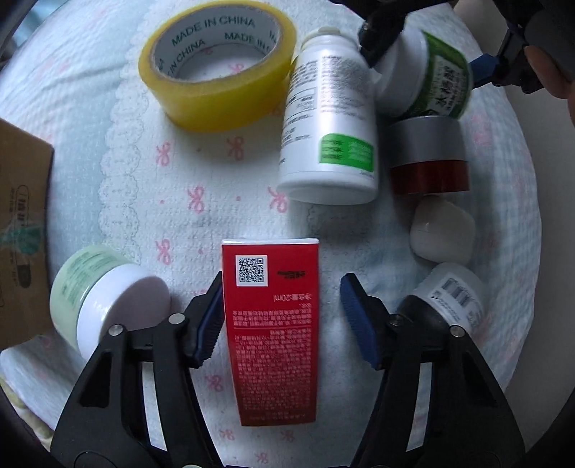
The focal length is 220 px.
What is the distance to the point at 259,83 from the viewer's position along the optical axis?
9.3 centimetres

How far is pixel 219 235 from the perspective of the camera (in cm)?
11.6

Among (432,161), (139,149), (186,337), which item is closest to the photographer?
(186,337)

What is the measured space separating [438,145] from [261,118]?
10.0 centimetres

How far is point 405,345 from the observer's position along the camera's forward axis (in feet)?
0.201

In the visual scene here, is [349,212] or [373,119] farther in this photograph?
[349,212]

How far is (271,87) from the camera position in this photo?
10.2 centimetres

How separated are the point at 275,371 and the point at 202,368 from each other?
0.202 ft

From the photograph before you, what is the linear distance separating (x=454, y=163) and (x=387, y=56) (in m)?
0.064

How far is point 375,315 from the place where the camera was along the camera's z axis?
0.080m

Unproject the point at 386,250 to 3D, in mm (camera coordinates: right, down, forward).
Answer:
(59, 18, 123)

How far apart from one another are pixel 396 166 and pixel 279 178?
64 mm

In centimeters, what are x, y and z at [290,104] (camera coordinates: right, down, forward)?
(0.1, -5.1, 8.9)

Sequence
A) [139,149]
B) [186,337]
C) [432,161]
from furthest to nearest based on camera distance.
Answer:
[139,149], [432,161], [186,337]

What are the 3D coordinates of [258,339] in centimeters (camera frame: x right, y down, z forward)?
(-1.2, 4.8, 8.0)

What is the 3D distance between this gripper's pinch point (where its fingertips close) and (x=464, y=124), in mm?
192

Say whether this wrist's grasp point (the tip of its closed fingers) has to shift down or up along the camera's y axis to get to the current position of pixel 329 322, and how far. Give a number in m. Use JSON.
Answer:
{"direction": "down", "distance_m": 0.024}

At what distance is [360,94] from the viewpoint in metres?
0.085

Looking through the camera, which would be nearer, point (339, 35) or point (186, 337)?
point (186, 337)

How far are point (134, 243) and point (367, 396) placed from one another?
0.613 feet

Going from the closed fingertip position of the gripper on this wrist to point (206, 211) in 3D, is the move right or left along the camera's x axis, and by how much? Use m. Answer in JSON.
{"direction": "left", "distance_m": 0.045}

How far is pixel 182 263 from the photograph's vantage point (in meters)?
0.112

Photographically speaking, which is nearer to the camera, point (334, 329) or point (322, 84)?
point (322, 84)

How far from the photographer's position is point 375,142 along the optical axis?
8.8 centimetres

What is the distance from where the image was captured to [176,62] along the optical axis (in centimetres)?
10.9

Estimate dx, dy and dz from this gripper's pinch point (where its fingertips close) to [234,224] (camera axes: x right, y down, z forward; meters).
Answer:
(-0.029, -0.033, -0.014)

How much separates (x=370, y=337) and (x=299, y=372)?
0.035 m
